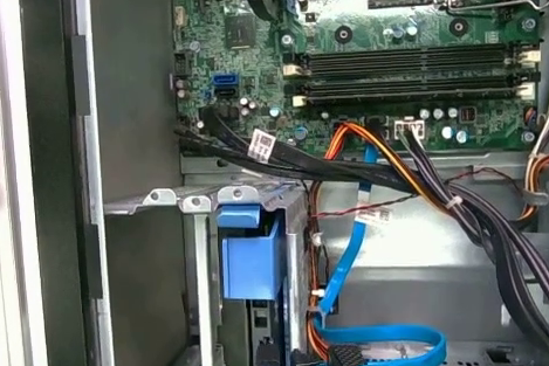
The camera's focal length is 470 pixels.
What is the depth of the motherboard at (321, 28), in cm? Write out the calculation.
Physical size ≈ 24.6 cm
Edges: (175, 28), (540, 28)
Size in pixels = 540 - 175 = 365 px
Distance from the camera = focal length · physical size / size in pixels = 470 · 24.6 / 365 = 31.7 cm
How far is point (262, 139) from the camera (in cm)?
25.6
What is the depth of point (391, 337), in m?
0.225
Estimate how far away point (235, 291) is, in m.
0.196
